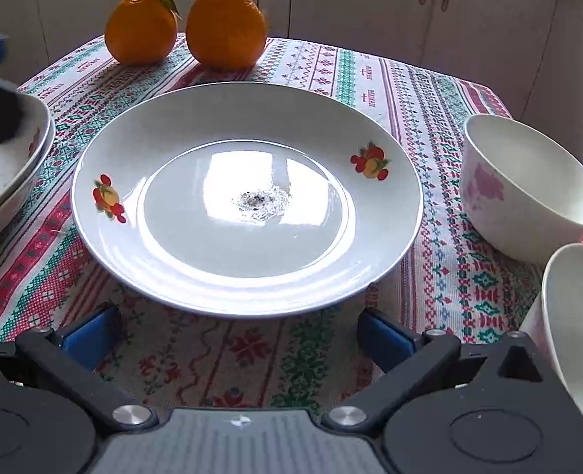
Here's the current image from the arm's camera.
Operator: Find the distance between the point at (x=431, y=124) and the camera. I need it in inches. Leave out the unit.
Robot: 12.2
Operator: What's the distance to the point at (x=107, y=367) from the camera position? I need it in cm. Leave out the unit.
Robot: 13.1
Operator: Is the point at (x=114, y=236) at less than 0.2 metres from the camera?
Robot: yep
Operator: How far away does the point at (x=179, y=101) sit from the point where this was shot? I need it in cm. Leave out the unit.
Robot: 22.8
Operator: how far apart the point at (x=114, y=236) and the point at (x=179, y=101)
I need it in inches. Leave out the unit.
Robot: 4.6
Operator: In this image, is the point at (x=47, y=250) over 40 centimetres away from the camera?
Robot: nope
